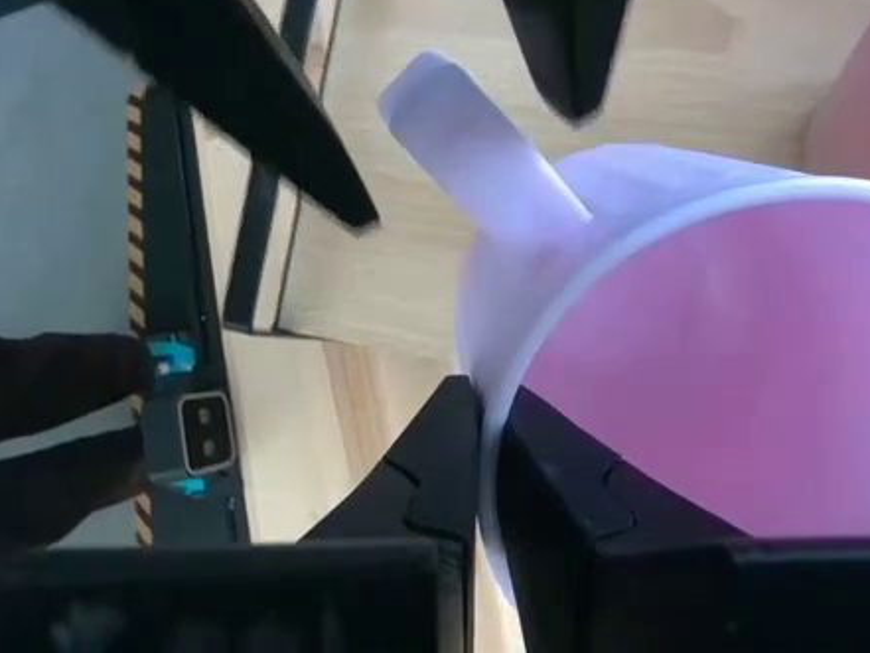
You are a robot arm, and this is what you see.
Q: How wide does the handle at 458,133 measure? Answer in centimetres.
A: 1.3 cm
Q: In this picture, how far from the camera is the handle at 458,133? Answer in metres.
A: 0.087 m
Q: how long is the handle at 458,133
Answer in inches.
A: 1.2 in
